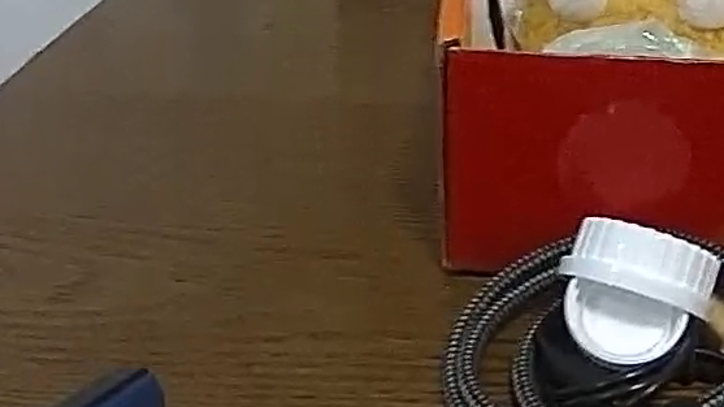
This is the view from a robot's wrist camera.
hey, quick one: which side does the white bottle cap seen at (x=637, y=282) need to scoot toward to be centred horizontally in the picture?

Left.

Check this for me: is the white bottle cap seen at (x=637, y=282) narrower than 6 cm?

Yes.

